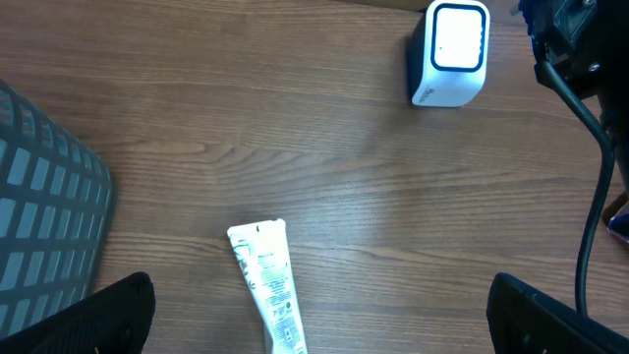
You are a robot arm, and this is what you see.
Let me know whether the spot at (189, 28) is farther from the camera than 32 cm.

yes

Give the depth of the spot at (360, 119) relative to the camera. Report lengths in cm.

46.4 cm

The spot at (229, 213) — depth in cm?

41.6 cm

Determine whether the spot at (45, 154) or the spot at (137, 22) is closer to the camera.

the spot at (45, 154)

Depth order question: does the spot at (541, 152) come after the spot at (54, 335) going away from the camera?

yes

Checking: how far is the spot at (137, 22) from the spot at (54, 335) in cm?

52.5 cm

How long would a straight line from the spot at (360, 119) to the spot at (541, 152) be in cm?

28.3 cm

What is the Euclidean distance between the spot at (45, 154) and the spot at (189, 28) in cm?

30.3 cm

